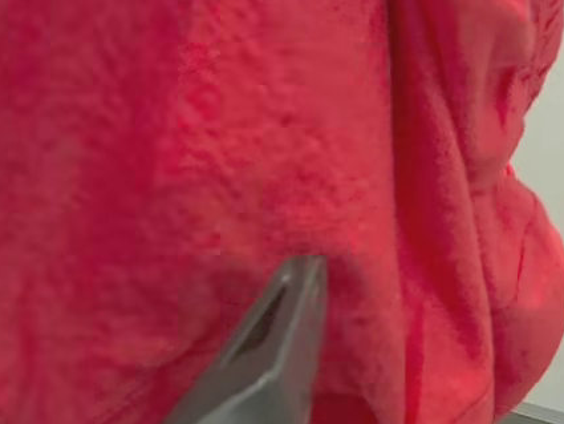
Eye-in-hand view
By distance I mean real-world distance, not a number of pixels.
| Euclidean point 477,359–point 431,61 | 6.0 cm |
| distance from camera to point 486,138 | 12.6 cm |
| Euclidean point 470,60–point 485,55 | 0.4 cm |
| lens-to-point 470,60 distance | 11.5 cm |
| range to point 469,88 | 11.8 cm |
